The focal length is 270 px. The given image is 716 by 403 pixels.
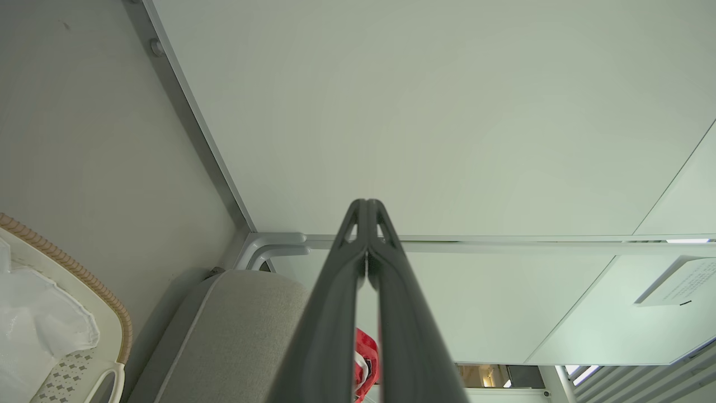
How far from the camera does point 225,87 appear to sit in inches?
24.69

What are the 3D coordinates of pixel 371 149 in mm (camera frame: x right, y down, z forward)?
(32, -167, 710)

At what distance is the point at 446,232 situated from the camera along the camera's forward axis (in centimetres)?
88.6

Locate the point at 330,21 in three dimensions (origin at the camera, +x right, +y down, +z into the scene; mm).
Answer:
(-57, -382, 534)

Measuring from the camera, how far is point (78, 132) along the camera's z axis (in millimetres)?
479

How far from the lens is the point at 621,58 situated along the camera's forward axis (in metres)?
0.535

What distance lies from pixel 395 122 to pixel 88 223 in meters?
0.671

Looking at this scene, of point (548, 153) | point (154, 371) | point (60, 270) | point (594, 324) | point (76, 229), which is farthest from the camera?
point (594, 324)

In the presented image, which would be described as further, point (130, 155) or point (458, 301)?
point (458, 301)

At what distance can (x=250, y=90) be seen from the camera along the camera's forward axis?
0.629 metres

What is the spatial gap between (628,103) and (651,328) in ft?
3.677

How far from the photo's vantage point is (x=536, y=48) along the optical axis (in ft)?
1.769

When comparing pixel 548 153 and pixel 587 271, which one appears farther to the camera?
pixel 587 271

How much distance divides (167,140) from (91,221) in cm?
29.3

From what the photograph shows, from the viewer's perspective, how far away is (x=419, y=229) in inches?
34.94

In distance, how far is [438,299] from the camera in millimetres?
1090

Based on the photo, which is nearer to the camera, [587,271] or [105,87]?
[105,87]

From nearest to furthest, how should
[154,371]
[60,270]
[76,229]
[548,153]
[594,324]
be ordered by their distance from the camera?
[60,270], [76,229], [154,371], [548,153], [594,324]

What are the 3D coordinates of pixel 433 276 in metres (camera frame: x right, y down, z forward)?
(0.275, 0.236, 1.013)

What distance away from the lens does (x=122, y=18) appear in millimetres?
566

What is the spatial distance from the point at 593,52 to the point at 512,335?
1152mm

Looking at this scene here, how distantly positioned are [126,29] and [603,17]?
39.63 inches

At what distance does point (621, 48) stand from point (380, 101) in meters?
0.507
